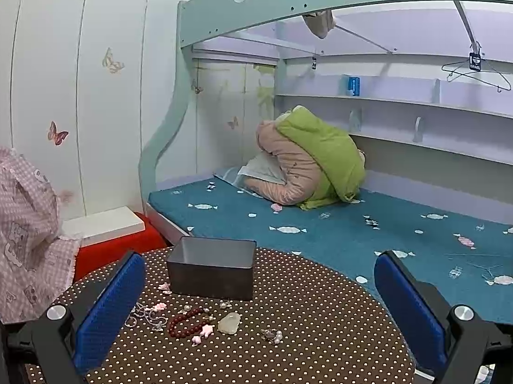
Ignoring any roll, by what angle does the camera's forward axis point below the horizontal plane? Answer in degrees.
18°

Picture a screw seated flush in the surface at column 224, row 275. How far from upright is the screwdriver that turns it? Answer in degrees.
89°

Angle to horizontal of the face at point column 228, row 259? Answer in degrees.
1°

